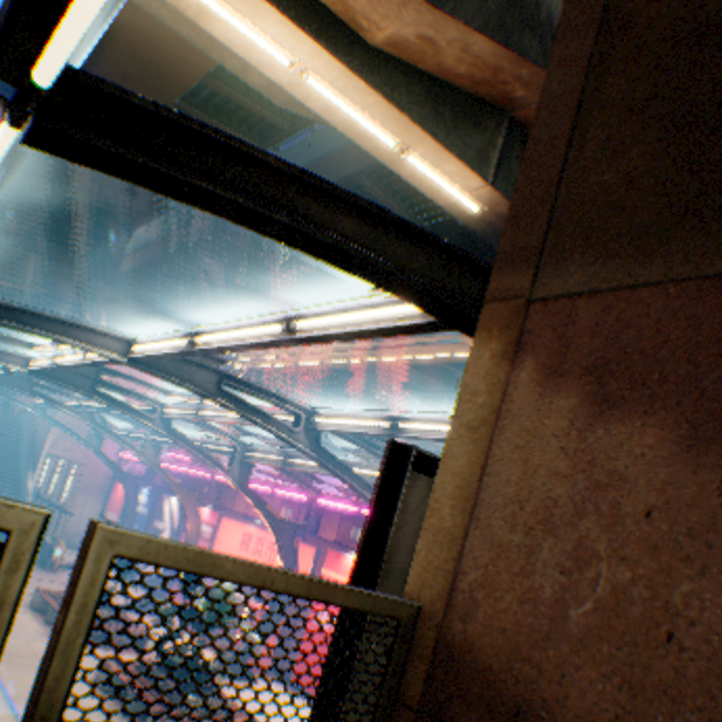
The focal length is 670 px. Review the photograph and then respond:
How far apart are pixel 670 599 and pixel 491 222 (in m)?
14.0

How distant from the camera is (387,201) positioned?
21451 millimetres

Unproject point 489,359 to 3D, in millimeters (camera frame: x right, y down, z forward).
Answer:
(469, 14, 2566)

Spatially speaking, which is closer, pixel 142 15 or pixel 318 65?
pixel 318 65

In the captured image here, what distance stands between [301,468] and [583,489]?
15.5m

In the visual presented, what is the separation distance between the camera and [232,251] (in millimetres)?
29829

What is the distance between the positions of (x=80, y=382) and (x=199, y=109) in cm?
853

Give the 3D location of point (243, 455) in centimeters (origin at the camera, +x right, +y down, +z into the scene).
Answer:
(-358, 292, 1955)

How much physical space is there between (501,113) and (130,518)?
25.5 meters

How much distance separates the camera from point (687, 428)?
6.26 ft

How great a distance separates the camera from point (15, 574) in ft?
4.70

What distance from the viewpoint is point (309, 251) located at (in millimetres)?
4055

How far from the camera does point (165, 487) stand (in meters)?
32.3

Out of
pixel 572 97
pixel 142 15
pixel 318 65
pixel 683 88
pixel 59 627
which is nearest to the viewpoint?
pixel 59 627

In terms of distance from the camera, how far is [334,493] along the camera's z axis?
22.2 m

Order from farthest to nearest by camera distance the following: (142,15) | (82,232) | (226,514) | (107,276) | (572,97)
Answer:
(107,276), (82,232), (226,514), (142,15), (572,97)

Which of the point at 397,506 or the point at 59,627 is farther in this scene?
the point at 397,506

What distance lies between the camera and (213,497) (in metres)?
26.5

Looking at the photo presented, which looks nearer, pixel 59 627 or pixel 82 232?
pixel 59 627

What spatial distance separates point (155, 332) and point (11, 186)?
16471 mm

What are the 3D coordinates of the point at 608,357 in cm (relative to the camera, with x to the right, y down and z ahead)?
(77, 1, 219)

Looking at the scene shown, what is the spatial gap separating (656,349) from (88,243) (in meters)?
36.0

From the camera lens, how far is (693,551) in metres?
1.76
